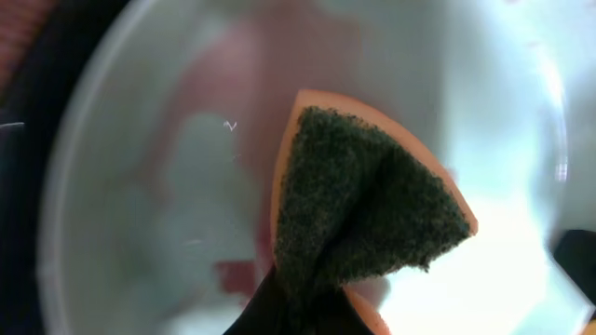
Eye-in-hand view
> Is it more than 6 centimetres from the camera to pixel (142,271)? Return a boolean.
True
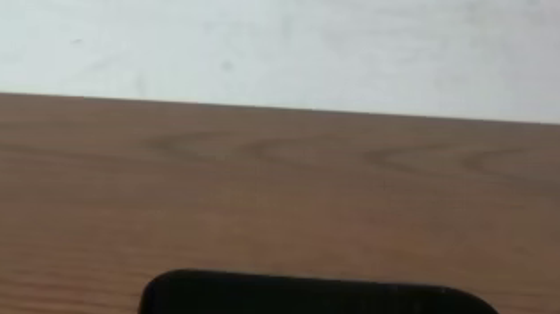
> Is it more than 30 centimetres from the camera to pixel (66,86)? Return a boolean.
True
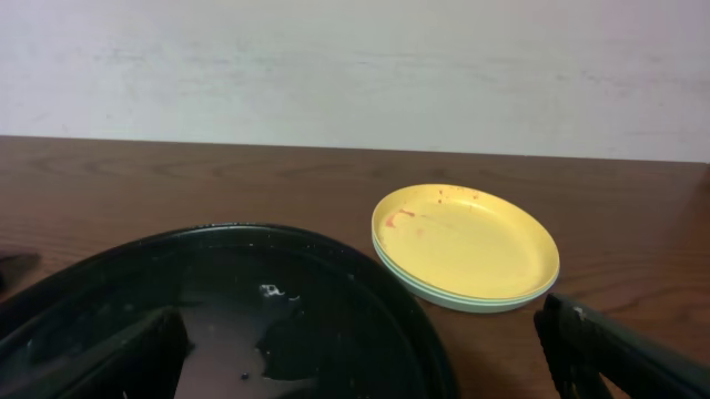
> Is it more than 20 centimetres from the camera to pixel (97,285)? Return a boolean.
True
